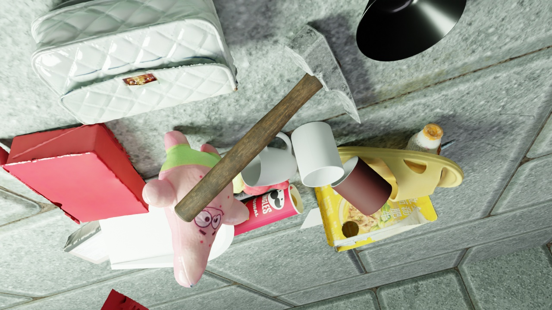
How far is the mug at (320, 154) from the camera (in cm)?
70.6
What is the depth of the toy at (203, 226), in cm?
61.0
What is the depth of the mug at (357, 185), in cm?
72.5
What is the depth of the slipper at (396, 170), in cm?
76.1
